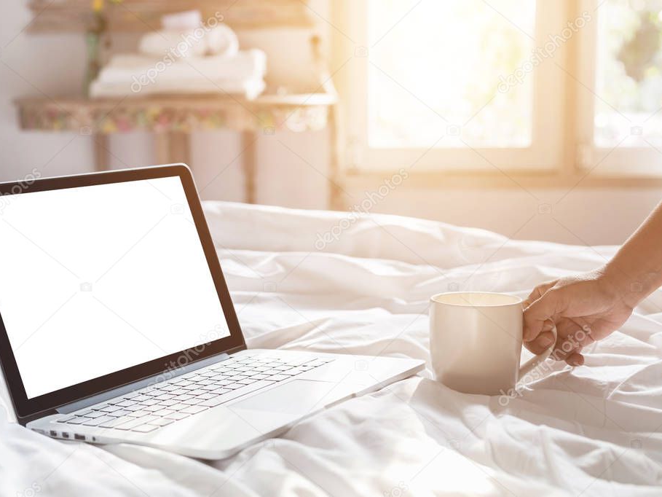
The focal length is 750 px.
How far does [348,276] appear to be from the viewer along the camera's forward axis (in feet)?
3.39

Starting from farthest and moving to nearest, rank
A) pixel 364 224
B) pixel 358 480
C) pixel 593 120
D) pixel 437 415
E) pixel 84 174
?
pixel 593 120
pixel 364 224
pixel 84 174
pixel 437 415
pixel 358 480

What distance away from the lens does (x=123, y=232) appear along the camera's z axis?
2.46 ft

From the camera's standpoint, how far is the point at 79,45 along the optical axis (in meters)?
2.43

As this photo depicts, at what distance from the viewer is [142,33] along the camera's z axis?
242 centimetres

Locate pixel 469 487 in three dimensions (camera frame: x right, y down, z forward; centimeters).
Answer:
(9, 15, 47)

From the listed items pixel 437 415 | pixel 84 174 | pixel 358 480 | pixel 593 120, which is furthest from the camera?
pixel 593 120

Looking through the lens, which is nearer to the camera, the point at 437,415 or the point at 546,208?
the point at 437,415

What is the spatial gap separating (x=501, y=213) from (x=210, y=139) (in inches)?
38.4

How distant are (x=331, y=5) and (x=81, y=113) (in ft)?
2.78

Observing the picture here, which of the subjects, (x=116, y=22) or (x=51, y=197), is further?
(x=116, y=22)

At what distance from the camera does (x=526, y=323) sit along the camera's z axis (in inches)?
28.2

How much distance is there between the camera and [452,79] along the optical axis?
2.37 metres

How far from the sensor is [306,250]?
1.18 metres

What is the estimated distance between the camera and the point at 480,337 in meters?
0.65

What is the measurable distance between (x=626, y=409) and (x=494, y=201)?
184cm

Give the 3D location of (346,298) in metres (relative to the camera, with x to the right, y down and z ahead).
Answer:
(0.02, 0.07, 1.02)

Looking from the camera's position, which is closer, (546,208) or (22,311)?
(22,311)

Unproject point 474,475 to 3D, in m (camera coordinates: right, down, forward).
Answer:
(0.09, 0.15, 0.49)

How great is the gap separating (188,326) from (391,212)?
5.72ft

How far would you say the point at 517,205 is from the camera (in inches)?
94.0

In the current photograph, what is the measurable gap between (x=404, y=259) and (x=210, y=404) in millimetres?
603

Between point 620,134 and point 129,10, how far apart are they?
157 centimetres
